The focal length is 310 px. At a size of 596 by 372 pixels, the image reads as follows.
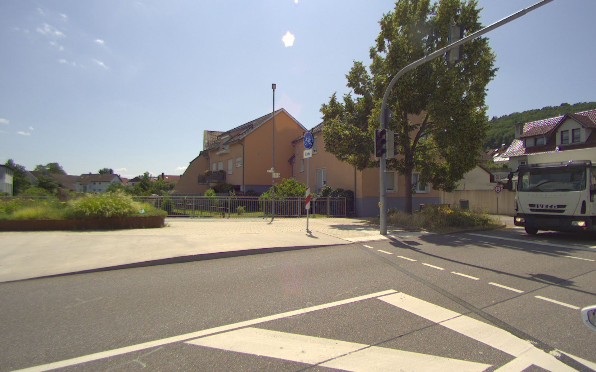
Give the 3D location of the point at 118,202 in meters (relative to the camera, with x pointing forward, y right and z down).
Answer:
(10.20, -6.06, 0.47)

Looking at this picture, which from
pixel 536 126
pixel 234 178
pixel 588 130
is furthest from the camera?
pixel 536 126

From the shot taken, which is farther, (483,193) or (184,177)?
(184,177)

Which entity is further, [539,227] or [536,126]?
[536,126]

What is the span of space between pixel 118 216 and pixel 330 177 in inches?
663

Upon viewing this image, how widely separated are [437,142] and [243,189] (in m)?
21.3

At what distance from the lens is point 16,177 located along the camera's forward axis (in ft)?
201

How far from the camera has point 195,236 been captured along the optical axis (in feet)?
26.9

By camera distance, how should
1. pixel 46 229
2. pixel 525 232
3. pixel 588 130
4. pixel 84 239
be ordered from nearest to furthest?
pixel 84 239, pixel 46 229, pixel 525 232, pixel 588 130

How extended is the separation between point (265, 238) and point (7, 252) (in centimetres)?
561

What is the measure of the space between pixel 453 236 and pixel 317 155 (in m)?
18.0

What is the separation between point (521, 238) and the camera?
373 inches

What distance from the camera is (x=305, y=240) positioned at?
832 centimetres

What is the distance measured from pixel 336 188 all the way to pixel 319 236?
12.3 m

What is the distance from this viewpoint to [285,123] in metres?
32.4

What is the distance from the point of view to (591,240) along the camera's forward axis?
935 centimetres

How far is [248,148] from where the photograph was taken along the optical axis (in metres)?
31.0

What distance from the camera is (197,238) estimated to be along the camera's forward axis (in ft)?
25.7

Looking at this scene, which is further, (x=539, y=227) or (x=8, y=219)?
(x=539, y=227)

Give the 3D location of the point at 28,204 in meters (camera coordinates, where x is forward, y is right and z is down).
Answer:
(11.18, -9.94, 0.58)

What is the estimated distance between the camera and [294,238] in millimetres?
8307

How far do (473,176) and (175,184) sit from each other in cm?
4014

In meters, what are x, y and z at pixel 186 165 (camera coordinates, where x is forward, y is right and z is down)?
(46.82, -17.41, -3.40)
